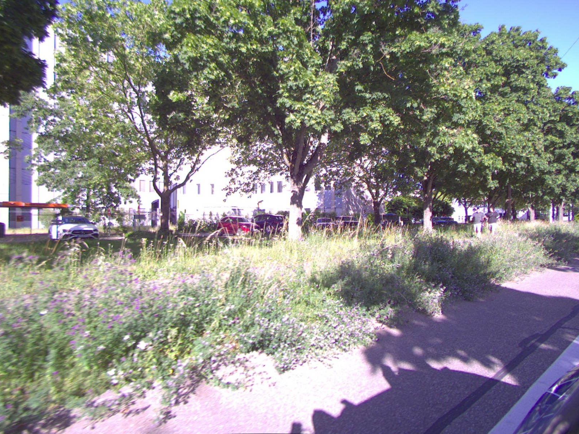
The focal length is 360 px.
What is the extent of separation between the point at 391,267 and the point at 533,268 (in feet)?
19.4

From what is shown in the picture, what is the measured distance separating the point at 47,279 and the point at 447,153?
18083 mm

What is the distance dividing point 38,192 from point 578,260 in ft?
173

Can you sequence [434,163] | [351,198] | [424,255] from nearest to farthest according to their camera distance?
1. [424,255]
2. [434,163]
3. [351,198]

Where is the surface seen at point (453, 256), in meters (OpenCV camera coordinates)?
(3.27, 0.76, 7.43)

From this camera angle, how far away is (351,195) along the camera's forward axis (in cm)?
5339

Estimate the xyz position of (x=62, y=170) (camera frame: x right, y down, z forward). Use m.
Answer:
(-19.11, -3.74, 29.18)

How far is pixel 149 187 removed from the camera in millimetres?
57410

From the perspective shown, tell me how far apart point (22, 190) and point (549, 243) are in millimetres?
51797

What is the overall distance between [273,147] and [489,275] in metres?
14.6

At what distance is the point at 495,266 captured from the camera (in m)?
8.38

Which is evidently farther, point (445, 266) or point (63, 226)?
point (63, 226)

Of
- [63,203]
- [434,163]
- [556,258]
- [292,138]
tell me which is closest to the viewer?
[556,258]

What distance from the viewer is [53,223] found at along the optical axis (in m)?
16.4

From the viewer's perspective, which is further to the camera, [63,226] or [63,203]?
[63,203]

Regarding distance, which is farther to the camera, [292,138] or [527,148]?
[527,148]

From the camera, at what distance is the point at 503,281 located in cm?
830

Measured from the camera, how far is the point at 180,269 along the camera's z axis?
306 inches

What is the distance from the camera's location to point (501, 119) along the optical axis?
56.1 feet

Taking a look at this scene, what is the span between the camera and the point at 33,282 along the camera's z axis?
6106mm

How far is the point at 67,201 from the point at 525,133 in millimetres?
34163

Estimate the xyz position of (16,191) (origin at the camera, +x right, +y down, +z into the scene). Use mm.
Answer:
(-33496, -3032, 42186)

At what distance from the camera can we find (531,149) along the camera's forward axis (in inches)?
721
